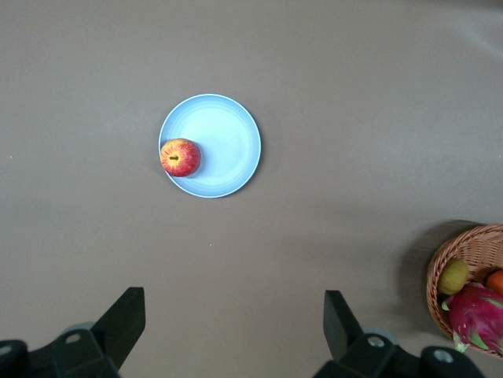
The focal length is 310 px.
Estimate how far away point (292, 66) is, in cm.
58.8
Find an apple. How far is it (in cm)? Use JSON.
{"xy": [179, 156], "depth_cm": 55.8}
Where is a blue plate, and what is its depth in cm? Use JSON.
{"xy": [224, 138], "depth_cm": 60.1}
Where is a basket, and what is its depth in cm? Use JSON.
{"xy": [471, 245], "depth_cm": 58.3}
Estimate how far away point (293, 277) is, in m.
0.632
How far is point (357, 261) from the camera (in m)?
0.624
